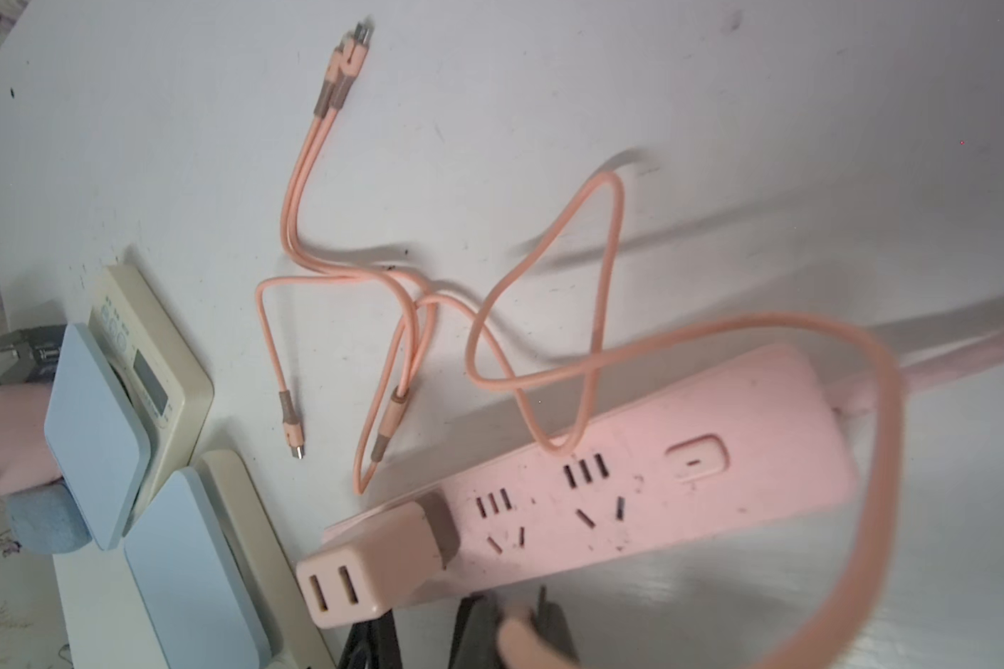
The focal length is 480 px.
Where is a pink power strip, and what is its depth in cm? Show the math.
Location: (723, 454)
Edges: (309, 607), (833, 414)
Apparent size = √((833 - 309)² + (607 - 414)²) = 558 px
Physical size ≈ 18.0 cm
Depth = focal length × physical size / apparent size = 480 × 18.0 / 558 = 15.5 cm
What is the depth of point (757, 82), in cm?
15.2
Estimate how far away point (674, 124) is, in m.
0.165
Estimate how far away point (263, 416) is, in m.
0.305
